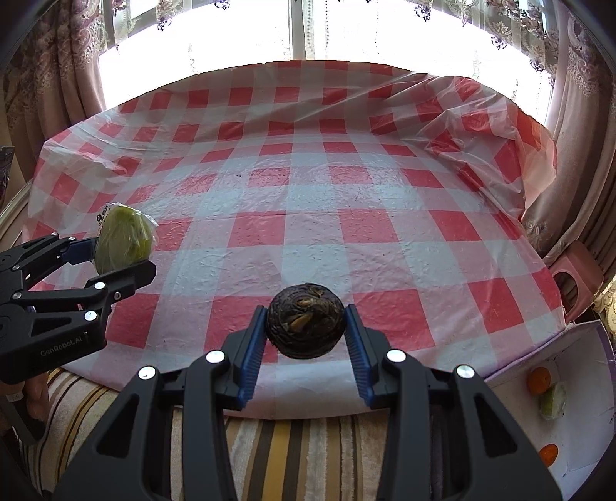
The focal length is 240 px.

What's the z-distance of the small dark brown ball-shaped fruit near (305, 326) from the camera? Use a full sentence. By my estimate, the small dark brown ball-shaped fruit near (305, 326) is 10.3 cm from the camera.
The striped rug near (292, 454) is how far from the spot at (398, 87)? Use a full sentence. The striped rug near (292, 454) lies at a distance from the spot at (398, 87) of about 62.5 cm.
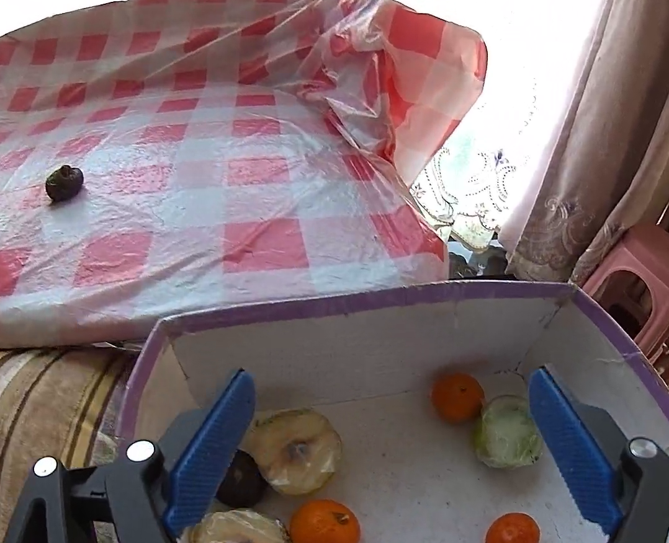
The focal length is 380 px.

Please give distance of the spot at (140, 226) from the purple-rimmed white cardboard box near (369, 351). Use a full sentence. The vector from the spot at (140, 226) to the purple-rimmed white cardboard box near (369, 351) has a length of 19.8 cm.
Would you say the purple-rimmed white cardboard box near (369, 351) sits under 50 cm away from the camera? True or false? true
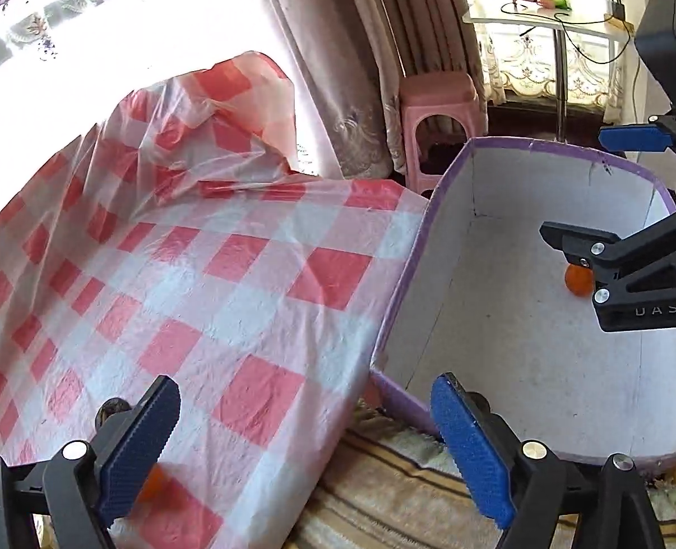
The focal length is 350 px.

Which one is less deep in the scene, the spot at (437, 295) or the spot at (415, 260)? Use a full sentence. The spot at (437, 295) and the spot at (415, 260) differ in depth, and the closer of them is the spot at (415, 260).
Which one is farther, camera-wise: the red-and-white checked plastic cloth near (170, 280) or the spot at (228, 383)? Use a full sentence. Of the two, the red-and-white checked plastic cloth near (170, 280) and the spot at (228, 383), the farther is the red-and-white checked plastic cloth near (170, 280).
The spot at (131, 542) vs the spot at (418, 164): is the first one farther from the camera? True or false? false
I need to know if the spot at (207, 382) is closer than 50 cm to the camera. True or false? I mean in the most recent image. true
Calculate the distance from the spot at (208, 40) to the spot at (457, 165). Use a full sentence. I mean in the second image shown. The direct distance between the spot at (208, 40) and the spot at (457, 165) works out to 77.0 cm.
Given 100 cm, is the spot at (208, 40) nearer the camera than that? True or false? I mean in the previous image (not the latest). true
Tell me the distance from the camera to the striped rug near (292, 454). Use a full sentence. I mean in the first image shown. The photo places the striped rug near (292, 454) at a depth of 10.5 cm.
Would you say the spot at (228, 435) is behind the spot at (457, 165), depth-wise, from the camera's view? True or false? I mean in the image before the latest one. false
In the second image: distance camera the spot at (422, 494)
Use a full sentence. The z-distance from the camera to the spot at (422, 494) is 24.0 cm.
